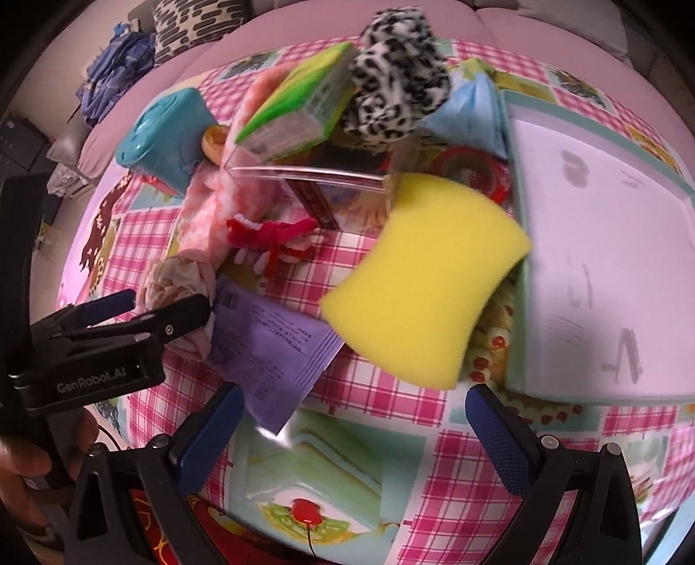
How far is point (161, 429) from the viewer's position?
0.519 feet

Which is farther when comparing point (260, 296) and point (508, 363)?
point (260, 296)

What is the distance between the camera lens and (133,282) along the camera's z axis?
0.20 m

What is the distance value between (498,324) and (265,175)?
15.4 centimetres

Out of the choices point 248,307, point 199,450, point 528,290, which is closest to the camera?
point 199,450

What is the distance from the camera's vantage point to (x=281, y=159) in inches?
4.64

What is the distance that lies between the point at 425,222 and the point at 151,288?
16.4 centimetres

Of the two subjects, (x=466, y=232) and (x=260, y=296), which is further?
(x=260, y=296)

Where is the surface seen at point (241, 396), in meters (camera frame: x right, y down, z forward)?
(-0.047, 0.038, 0.101)

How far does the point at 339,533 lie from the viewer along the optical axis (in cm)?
12.0

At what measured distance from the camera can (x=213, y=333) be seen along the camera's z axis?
0.16m

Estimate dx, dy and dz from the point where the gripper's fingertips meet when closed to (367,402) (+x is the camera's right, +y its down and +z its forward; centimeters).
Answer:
(0.7, 1.7, 1.2)

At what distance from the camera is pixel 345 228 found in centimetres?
16.5

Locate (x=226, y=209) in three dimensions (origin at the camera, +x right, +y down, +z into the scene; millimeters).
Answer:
(-82, -63, 152)

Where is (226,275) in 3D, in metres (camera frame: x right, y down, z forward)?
(-0.086, -0.021, 0.168)

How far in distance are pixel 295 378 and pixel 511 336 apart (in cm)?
12.2

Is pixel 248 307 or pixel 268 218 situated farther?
pixel 268 218

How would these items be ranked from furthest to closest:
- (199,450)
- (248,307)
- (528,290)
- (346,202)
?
(248,307) > (346,202) > (528,290) > (199,450)

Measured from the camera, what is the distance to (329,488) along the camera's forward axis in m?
0.13

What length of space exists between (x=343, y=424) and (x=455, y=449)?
65mm

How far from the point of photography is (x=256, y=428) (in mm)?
147

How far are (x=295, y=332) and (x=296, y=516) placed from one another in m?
0.12

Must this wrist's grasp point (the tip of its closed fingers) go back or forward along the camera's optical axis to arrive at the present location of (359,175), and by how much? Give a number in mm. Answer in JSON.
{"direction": "back", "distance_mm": 22}

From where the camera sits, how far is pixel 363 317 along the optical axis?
12.3cm

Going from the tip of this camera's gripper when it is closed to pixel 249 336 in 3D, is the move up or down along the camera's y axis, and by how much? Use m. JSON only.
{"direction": "up", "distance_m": 0.019}

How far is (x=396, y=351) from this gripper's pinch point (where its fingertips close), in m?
0.03

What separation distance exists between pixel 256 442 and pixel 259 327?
0.241ft
